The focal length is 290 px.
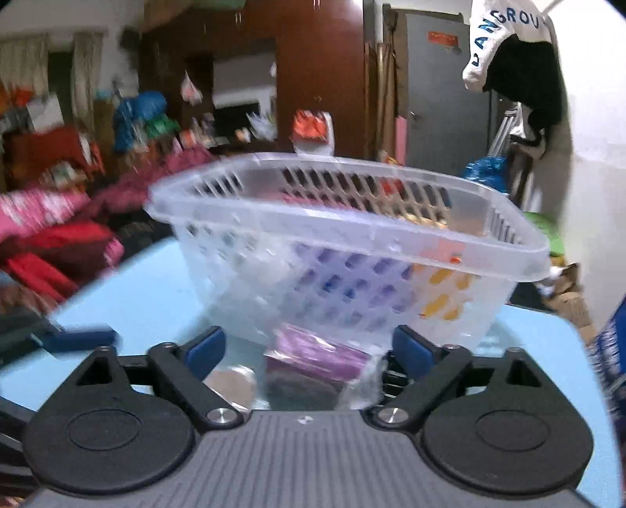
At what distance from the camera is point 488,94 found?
1.863 meters

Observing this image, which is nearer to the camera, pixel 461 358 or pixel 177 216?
pixel 461 358

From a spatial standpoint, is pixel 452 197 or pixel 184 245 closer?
pixel 184 245

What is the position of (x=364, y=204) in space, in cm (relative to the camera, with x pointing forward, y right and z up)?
(31.3, 5.9, 6.3)

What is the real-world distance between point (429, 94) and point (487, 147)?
692 millimetres

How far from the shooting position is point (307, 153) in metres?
2.296

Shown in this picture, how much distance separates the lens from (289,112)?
88.40 inches

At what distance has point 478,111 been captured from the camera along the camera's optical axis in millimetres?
1964

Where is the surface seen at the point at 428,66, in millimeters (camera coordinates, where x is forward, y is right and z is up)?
(1922, 1000, 1666)

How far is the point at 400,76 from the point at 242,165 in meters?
2.547

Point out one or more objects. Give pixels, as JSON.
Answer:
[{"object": "purple packet", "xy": [313, 351]}]

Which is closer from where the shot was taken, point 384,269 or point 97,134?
point 384,269

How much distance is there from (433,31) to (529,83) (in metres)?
1.654

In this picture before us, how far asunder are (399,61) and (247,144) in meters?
1.620

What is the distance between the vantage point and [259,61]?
98.20 inches

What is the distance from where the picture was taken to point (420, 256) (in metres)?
0.132

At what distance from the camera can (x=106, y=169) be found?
269.5cm

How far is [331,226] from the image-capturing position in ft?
0.464
